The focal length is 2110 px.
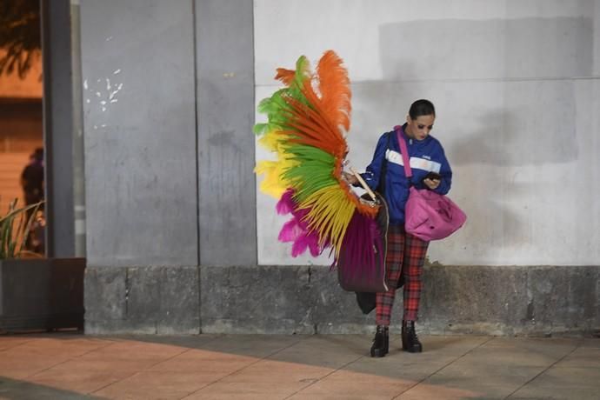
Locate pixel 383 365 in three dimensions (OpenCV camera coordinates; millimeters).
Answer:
(554, 1093, 13911)

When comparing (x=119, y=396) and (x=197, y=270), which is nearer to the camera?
(x=119, y=396)

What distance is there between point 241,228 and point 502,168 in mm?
2084

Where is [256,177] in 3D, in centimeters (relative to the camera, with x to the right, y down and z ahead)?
(-34, -17, 1625)

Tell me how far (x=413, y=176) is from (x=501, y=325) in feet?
6.59

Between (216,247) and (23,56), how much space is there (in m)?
8.97

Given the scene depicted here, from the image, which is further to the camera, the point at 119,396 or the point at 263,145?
the point at 263,145

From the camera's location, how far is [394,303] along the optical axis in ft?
52.7

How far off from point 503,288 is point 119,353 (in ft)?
9.62

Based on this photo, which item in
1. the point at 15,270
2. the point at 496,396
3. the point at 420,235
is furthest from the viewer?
the point at 15,270

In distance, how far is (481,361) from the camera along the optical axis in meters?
14.1

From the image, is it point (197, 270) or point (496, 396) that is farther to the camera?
point (197, 270)

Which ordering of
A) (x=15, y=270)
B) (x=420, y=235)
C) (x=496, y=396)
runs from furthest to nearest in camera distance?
(x=15, y=270)
(x=420, y=235)
(x=496, y=396)

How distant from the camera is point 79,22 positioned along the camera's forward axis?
1716 centimetres

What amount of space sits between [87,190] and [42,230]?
17.3 ft

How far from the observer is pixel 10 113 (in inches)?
1222

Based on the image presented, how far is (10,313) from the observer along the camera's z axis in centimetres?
1700

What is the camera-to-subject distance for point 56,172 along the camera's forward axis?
18.7 meters

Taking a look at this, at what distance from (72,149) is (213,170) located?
7.79 feet

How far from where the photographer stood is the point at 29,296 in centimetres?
1710

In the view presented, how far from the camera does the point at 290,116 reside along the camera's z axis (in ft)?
47.0

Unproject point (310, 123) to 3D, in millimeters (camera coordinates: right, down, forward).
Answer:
(67, -509, 14117)

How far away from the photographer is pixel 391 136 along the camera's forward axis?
1441 centimetres
